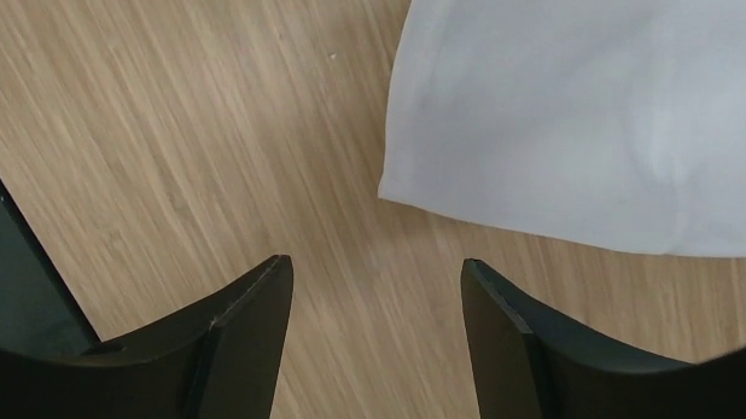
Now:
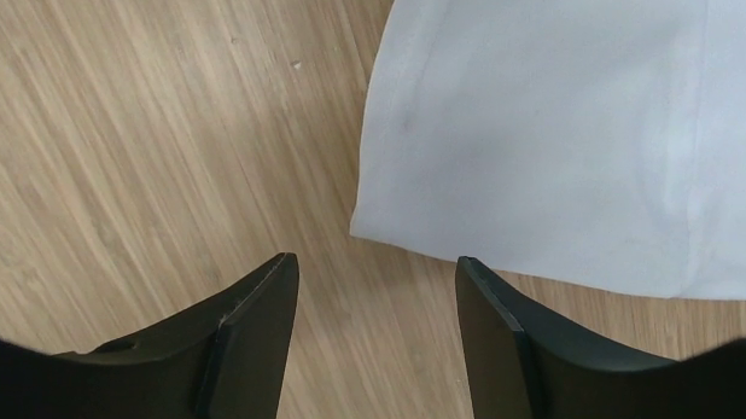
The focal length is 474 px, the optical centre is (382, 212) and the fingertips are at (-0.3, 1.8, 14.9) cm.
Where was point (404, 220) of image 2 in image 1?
[424, 185]
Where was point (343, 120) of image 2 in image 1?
[371, 100]
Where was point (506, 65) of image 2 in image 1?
[506, 53]
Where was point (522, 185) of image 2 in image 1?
[524, 155]
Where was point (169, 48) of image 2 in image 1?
[230, 44]
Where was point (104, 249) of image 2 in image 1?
[175, 214]
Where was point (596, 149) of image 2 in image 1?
[587, 123]
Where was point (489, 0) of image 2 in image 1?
out of view
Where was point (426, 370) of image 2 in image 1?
[446, 321]
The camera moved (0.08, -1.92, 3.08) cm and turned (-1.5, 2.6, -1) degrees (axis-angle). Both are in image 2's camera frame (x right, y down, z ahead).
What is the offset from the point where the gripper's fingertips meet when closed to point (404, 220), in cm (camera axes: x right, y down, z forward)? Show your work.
Same point in image 1: (424, 185)
Lens distortion: small
Without the rotation = (424, 185) rotated by (1.5, -2.6, 1) degrees = (403, 173)
Parallax in y = 173 - 220 = -47 px
Pixels from centre = 173 - 212 = -39 px
Depth = (focal length · move down - pixels from centre · move ahead) / parallax = (474 · (-1.92) - (-39) · 3.08) / (-47) = (-910.08 - (-120.12)) / (-47) = -789.96 / (-47) = 16.8 cm
Right of the camera = (x - centre x) · depth / focal length = (404 - 382) · 16.8 / 474 = 0.8 cm
Down from the camera = (y - centre y) · depth / focal length = (220 - 212) · 16.8 / 474 = 0.3 cm
From the fingertips = (right, down, depth) - fingertips = (0.8, 0.3, 16.8) - (-0.3, 1.8, 14.9) = (1.1, -1.5, 1.9) cm
Between the fingers? no
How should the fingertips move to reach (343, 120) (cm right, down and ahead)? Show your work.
Same point in image 1: (371, 100)
Lens distortion: small
Without the rotation = (371, 100) rotated by (1.5, -2.6, 1) degrees = (351, 86)
Parallax in y = 86 - 120 = -34 px
Pixels from centre = 86 - 212 = -126 px
Depth = (focal length · move down - pixels from centre · move ahead) / parallax = (474 · (-1.92) - (-126) · 3.08) / (-34) = (-910.08 - (-388.08)) / (-34) = -522 / (-34) = 15.4 cm
Right of the camera = (x - centre x) · depth / focal length = (343 - 382) · 15.4 / 474 = -1.3 cm
Down from the camera = (y - centre y) · depth / focal length = (120 - 212) · 15.4 / 474 = -3.0 cm
From the fingertips = (right, down, depth) - fingertips = (-1.3, -3.0, 15.4) - (-0.3, 1.8, 14.9) = (-1.0, -4.8, 0.5) cm
Between the fingers? no
